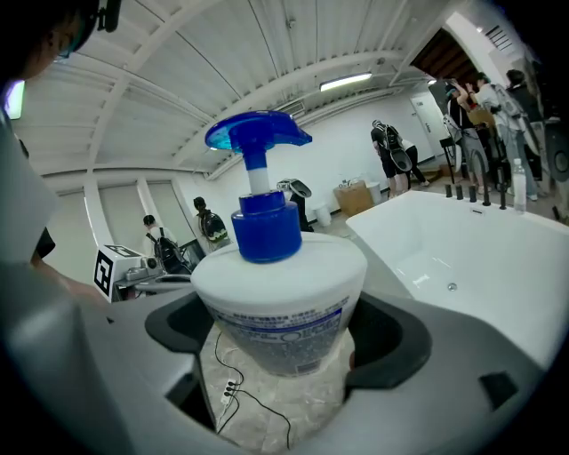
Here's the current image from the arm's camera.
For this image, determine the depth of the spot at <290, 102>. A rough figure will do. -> 217 cm.
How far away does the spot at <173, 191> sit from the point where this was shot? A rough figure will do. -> 261 cm.
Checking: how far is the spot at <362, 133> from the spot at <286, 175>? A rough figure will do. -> 243 cm.
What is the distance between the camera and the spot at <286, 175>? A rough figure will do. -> 358 cm.
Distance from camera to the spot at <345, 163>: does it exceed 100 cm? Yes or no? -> Yes.
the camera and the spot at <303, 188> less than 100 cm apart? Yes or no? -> No.
